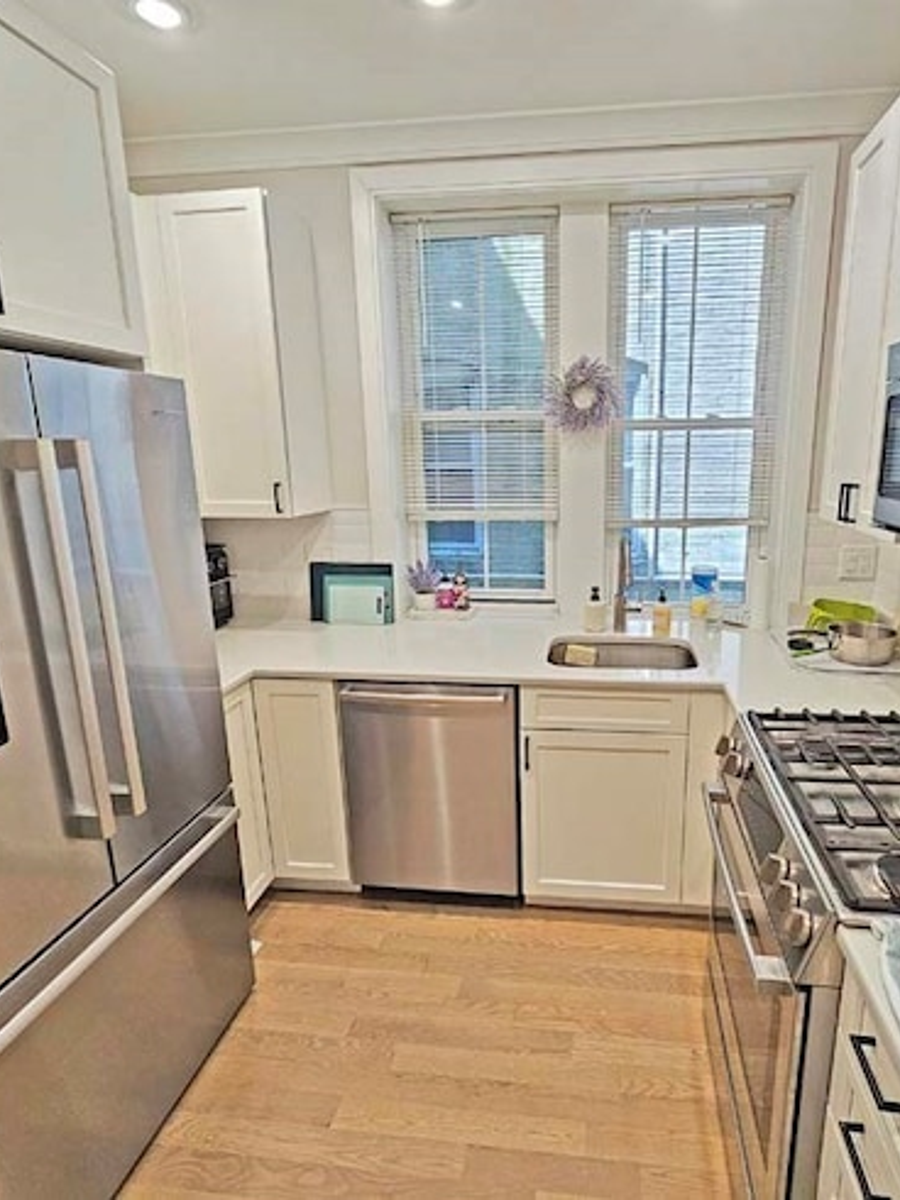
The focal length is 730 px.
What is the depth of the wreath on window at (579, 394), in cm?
275.4
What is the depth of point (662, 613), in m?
2.701
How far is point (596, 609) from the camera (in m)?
2.744
